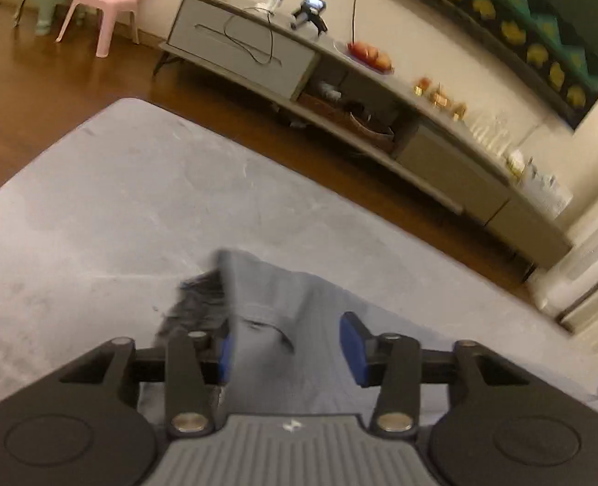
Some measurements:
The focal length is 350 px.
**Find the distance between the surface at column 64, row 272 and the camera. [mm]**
196

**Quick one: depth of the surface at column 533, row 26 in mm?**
1036

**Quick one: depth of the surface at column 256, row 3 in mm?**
1273

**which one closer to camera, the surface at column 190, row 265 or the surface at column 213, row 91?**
surface at column 190, row 265

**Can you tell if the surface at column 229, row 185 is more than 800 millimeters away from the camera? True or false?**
False.

